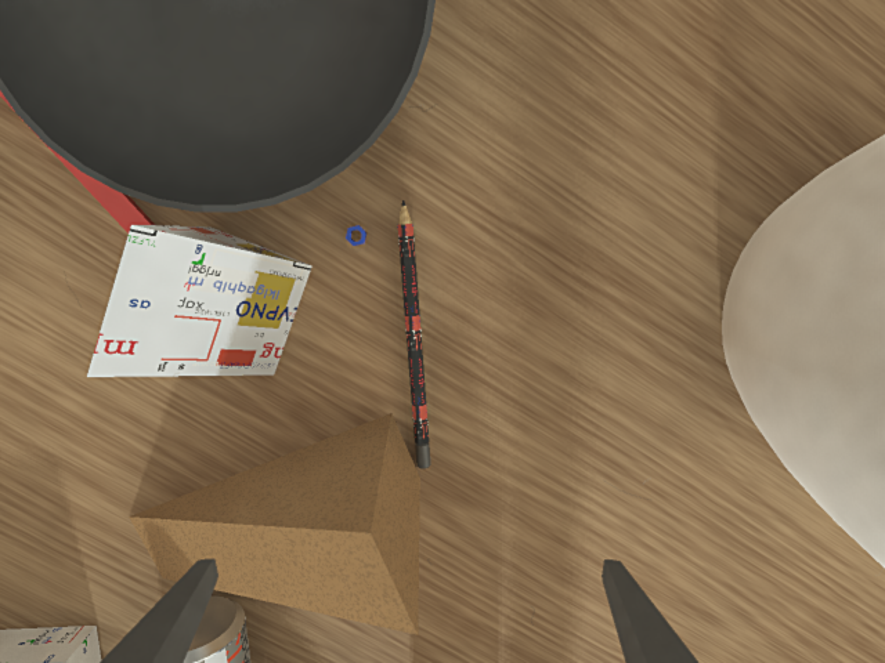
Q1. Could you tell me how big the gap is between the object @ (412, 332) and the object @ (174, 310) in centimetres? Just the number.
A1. 5

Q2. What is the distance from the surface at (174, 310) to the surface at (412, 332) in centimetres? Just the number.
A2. 11

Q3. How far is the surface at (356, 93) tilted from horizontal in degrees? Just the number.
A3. 37

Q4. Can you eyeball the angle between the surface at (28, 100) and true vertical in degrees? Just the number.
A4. 19

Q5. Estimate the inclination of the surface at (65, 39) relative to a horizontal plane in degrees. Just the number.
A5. 39

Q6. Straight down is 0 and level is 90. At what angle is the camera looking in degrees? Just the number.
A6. 10

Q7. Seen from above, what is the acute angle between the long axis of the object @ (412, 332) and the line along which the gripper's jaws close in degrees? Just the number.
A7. 86

